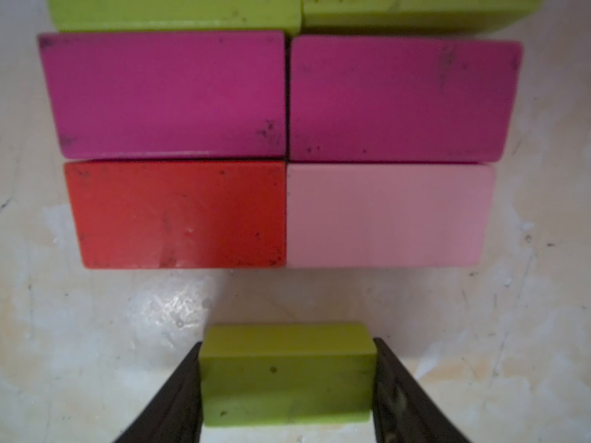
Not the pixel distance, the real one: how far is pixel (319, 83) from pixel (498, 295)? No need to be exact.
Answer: 10 cm
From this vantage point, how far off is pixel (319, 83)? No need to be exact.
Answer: 6 cm
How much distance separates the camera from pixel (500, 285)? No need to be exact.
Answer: 10 cm
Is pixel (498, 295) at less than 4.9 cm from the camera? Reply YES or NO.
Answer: NO
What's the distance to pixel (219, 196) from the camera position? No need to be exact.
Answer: 7 cm
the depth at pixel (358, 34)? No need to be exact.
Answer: 7 cm
